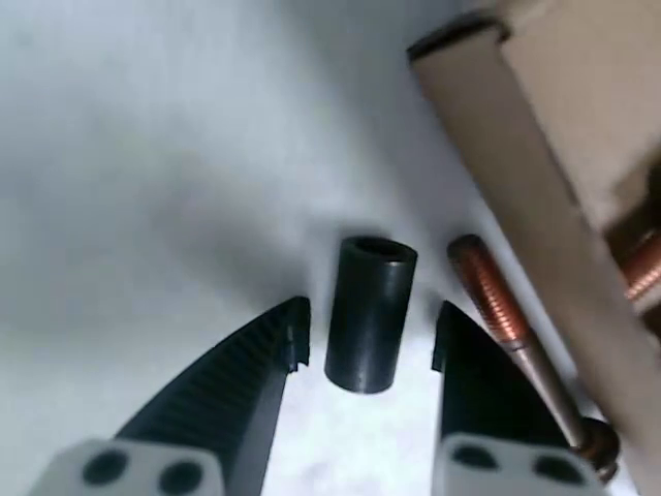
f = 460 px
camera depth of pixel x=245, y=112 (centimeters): 10.1
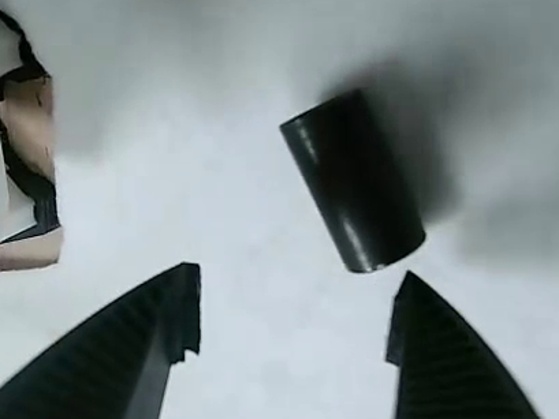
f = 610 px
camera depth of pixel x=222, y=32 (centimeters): 14.2
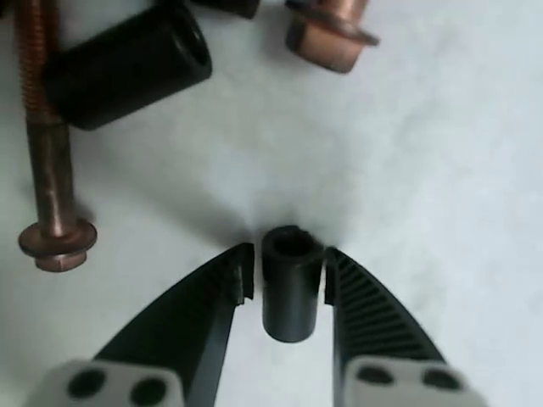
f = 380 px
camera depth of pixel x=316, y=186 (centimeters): 12.2
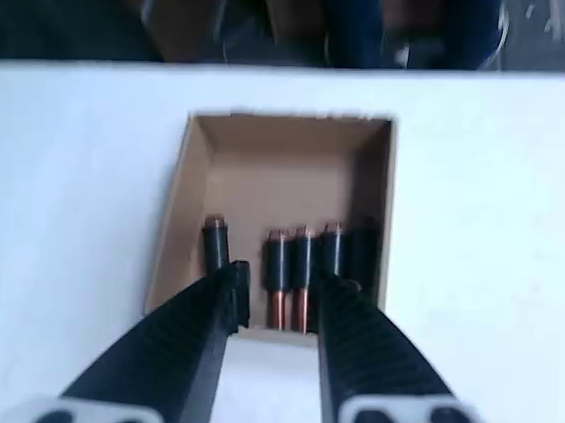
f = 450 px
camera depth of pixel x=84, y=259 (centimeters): 36.6
